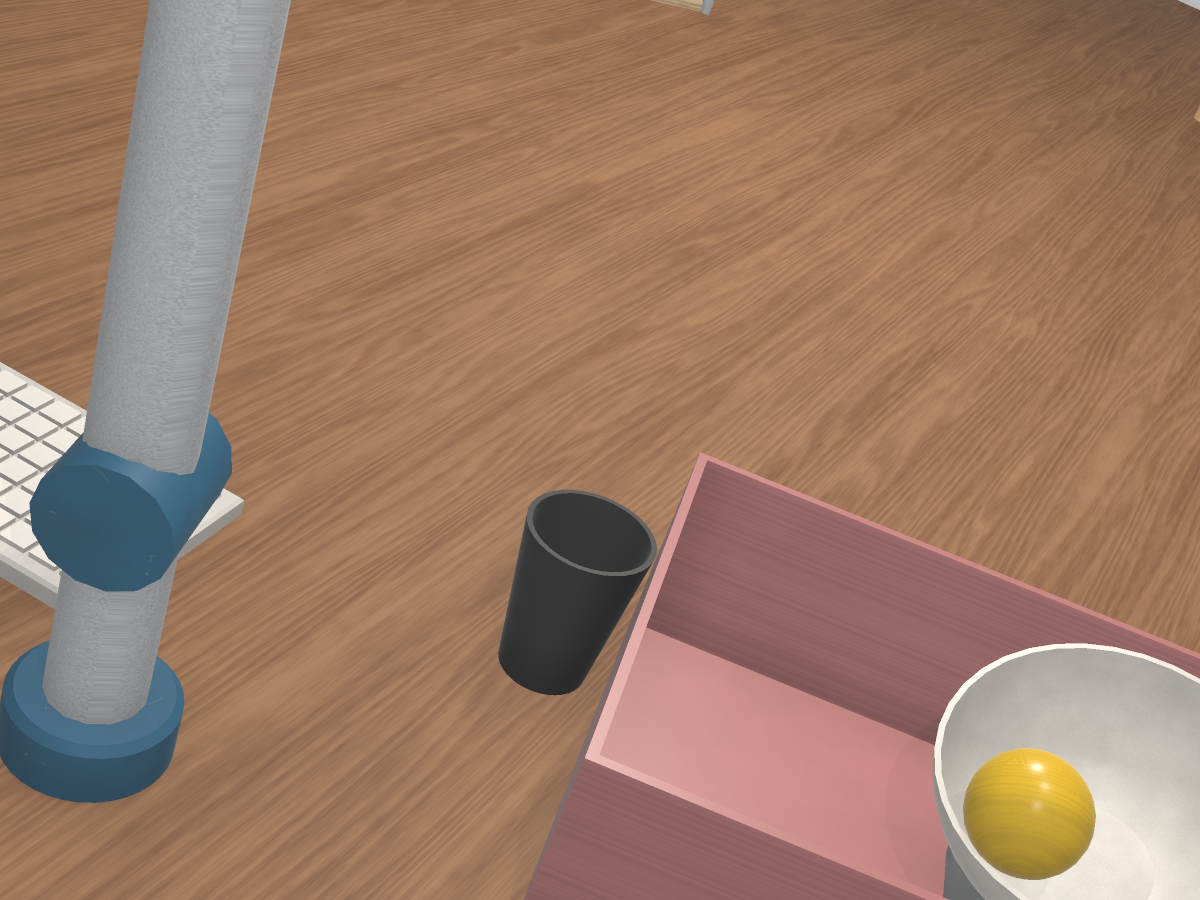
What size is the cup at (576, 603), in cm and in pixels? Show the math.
Physical size ≈ 10.6 cm
Opposite edges: (557, 694), (599, 495)
Apparent size = √((599 - 557)² + (694 - 495)²) = 203 px
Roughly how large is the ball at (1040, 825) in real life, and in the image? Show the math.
Physical size ≈ 5.5 cm
Opposite edges: (981, 766), (1077, 861)
Apparent size = √((1077 - 981)² + (861 - 766)²) = 135 px
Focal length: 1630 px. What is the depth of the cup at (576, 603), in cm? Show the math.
Depth = focal length × physical size / apparent size = 1630 × 10.6 / 203 = 85.1 cm
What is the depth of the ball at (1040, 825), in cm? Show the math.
Depth = focal length × physical size / apparent size = 1630 × 5.5 / 135 = 66.4 cm
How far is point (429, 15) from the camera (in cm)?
165.4
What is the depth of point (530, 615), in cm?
83.1
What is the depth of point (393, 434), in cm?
101.4
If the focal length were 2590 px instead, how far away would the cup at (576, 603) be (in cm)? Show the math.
Depth = focal length × physical size / apparent size = 2590 × 10.6 / 203 = 135.2 cm
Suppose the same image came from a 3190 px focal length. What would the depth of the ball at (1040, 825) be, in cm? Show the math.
Depth = focal length × physical size / apparent size = 3190 × 5.5 / 135 = 130.0 cm
